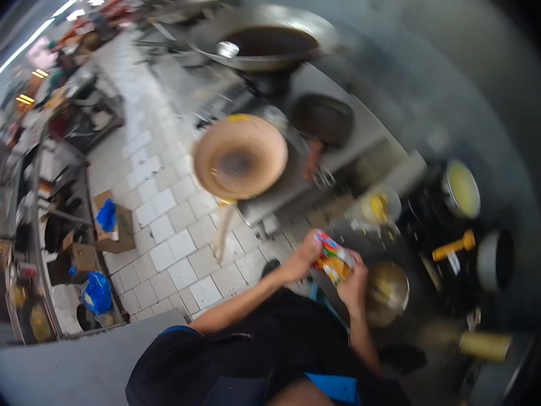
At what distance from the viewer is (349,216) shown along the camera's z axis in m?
0.656

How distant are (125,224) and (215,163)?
1.048m

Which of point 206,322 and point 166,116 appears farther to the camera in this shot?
point 166,116

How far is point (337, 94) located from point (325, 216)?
626mm

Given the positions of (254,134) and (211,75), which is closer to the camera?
(254,134)

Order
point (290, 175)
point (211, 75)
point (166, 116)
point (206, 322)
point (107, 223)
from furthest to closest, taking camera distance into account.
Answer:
point (166, 116)
point (107, 223)
point (211, 75)
point (290, 175)
point (206, 322)

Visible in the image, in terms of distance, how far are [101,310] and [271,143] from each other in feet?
5.128

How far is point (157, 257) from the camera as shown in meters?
1.337

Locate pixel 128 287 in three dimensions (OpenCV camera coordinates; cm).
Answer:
(-109.3, 65.4, 124.2)

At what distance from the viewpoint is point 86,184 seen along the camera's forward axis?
1442 millimetres

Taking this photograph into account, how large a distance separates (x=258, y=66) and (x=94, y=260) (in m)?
1.706

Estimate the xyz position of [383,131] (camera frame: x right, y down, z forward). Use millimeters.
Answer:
(560, -357, 878)

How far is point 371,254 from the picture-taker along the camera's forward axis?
0.605m

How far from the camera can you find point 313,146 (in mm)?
687

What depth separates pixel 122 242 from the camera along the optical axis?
1.213 metres

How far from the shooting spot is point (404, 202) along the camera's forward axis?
0.569 meters

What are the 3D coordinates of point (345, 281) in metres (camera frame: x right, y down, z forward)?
(0.163, 0.165, 0.402)

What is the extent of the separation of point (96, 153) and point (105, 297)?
135.4 centimetres

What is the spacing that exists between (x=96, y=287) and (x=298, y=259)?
148.4 centimetres

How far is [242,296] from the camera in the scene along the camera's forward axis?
399 millimetres

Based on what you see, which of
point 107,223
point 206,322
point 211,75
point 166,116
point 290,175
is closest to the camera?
point 206,322

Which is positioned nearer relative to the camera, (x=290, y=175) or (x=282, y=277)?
(x=282, y=277)

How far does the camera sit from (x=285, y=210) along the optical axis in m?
1.368
